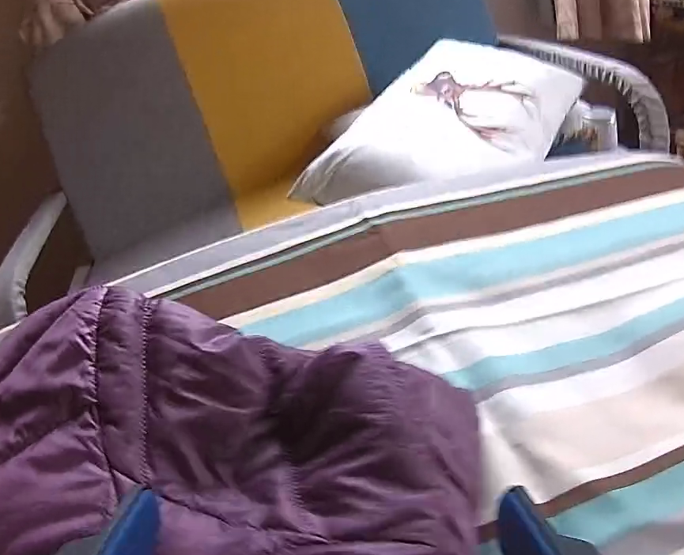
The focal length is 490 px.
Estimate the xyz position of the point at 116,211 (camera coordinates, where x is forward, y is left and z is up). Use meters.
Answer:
(1.039, 0.512, 0.168)

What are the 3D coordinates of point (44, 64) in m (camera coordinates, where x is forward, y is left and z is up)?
(0.923, 0.680, 0.539)

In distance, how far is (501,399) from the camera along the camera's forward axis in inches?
9.71

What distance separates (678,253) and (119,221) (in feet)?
3.498

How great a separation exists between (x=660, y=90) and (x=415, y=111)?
1083 mm

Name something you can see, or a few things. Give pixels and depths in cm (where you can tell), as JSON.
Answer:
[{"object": "white pillow", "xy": [456, 113], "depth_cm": 71.4}, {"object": "jacket", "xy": [251, 508]}]

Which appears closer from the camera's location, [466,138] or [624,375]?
[624,375]

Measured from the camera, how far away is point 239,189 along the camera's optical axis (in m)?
1.077

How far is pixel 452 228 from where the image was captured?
1.309 feet

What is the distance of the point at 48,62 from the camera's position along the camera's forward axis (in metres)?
0.923

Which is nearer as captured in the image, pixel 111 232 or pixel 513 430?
pixel 513 430

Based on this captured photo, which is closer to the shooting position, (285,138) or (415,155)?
(415,155)

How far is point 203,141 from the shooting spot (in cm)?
102.9

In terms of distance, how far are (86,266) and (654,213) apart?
1.153 m

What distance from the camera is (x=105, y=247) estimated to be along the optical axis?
1.060 meters

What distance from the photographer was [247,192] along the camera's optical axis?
1081mm

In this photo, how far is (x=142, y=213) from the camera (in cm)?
105.3

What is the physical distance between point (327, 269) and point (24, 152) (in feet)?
4.257
